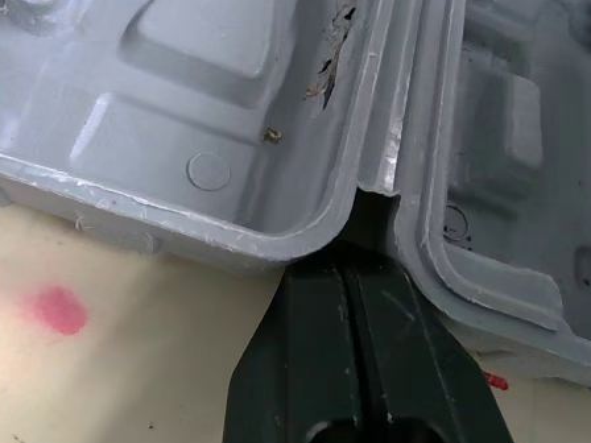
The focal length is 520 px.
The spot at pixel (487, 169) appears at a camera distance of 11.3 cm.
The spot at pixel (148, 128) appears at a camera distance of 10.3 cm.
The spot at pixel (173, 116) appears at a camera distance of 10.5 cm.
